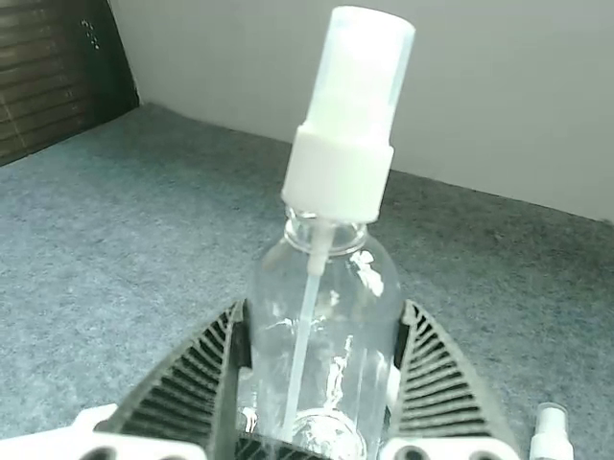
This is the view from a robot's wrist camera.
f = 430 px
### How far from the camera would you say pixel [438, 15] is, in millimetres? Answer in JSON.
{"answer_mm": 407}

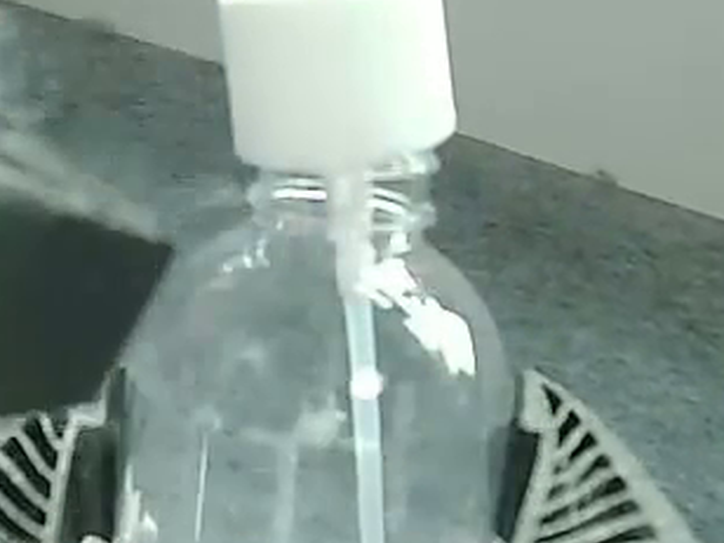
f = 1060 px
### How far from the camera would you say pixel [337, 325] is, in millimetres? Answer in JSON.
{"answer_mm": 100}

